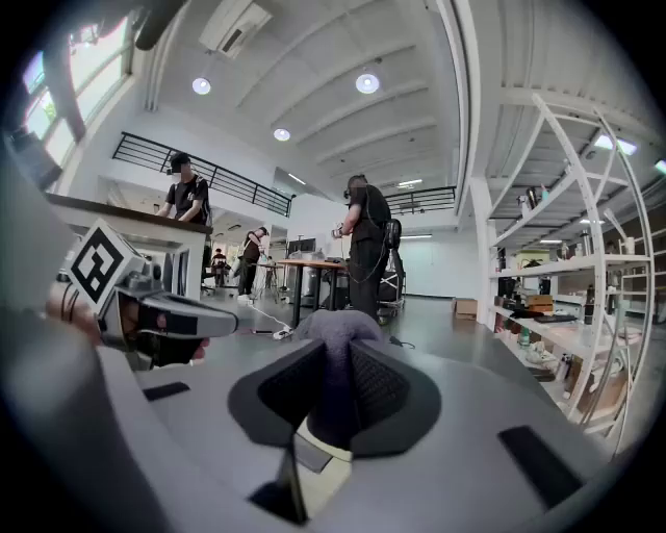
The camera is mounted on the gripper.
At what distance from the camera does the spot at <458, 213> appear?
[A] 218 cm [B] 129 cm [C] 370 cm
C
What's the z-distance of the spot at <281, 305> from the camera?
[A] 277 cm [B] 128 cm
A
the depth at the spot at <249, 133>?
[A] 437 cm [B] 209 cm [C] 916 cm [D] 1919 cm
A
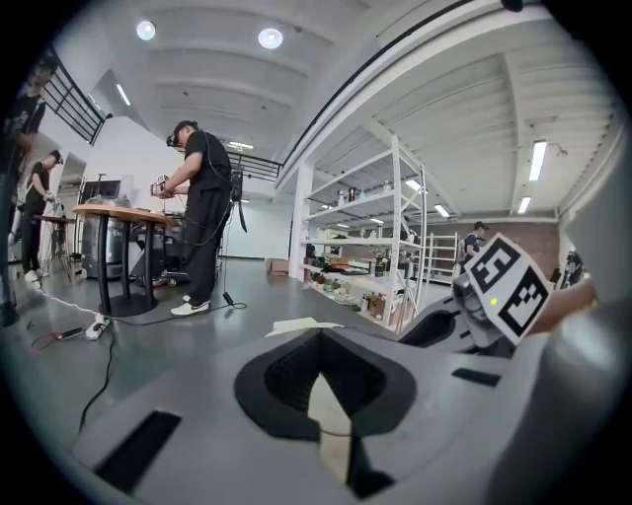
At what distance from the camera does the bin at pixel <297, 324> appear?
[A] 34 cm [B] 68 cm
A
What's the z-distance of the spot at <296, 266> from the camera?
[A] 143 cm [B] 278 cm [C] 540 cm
B
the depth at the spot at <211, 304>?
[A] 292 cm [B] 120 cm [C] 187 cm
B
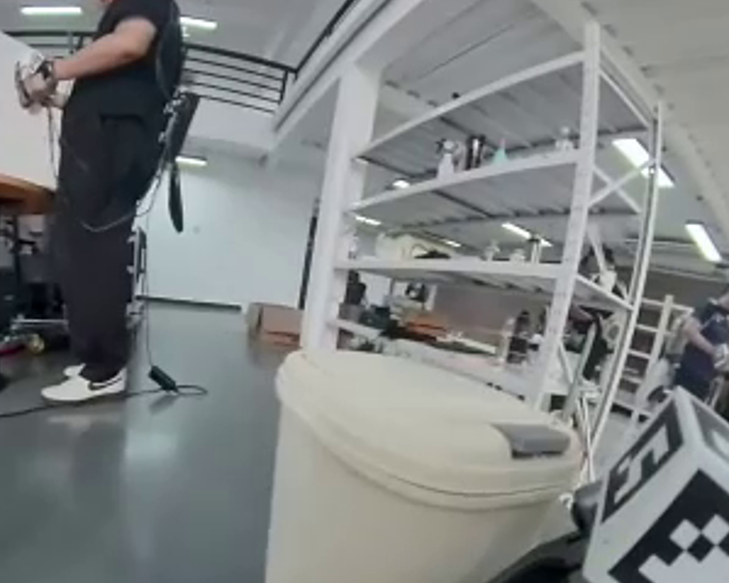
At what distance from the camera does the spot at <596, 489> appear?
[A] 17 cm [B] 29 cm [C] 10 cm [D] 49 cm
A
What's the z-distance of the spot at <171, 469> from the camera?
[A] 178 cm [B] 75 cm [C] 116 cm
B
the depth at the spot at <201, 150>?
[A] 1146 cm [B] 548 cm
B
